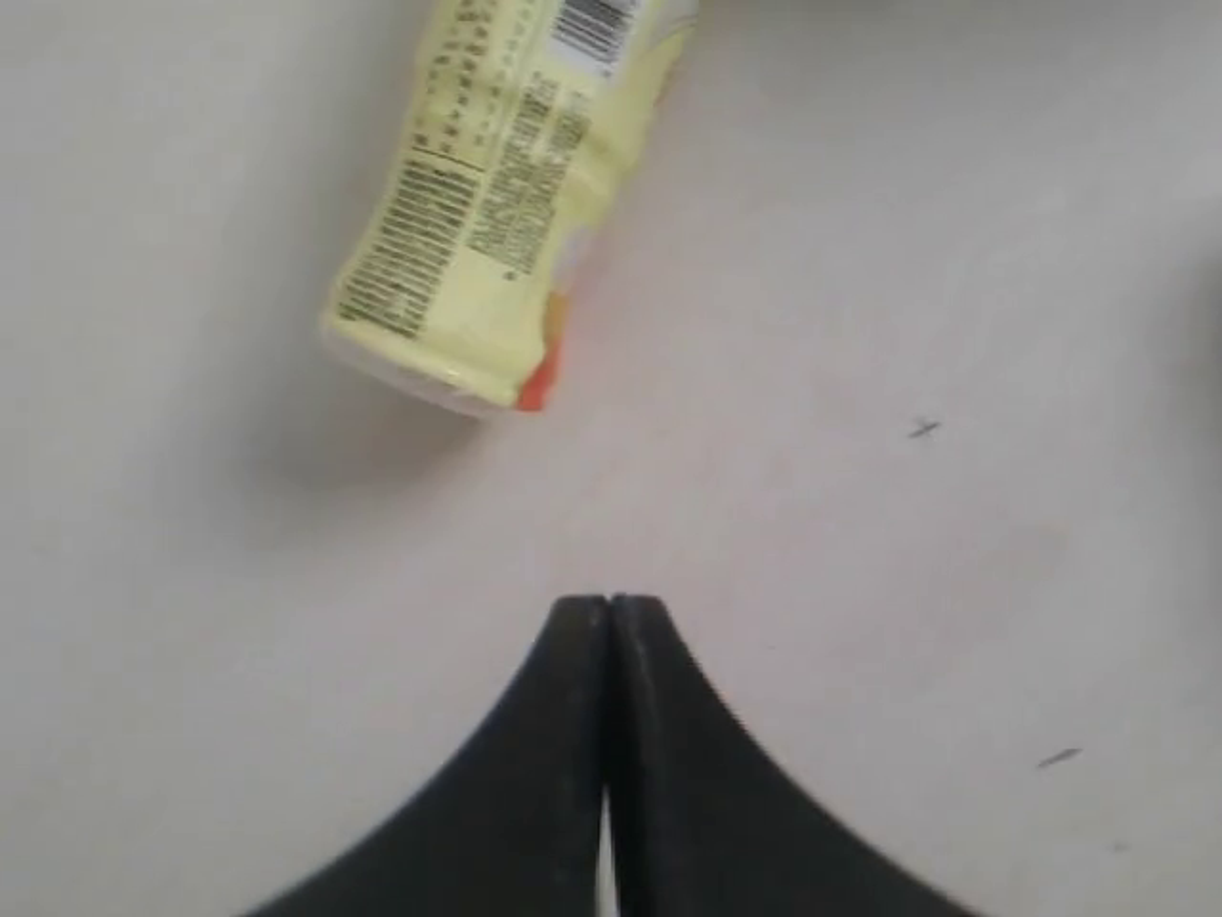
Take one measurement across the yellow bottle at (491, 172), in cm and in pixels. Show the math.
True span ≈ 5.6 cm
Endpoints: (399, 137), (604, 216)
Span in pixels = sqrt((604 - 399)^2 + (216 - 137)^2) = 220 px
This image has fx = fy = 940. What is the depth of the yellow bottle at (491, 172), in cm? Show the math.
Distance = focal length * true span / span in pixels = 940 * 5.6 / 220 = 23.9 cm
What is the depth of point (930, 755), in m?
0.289
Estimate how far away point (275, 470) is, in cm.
29.9
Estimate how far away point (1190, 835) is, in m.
0.284
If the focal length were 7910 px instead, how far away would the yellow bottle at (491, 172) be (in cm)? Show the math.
Distance = focal length * true span / span in pixels = 7910 * 5.6 / 220 = 201.3 cm
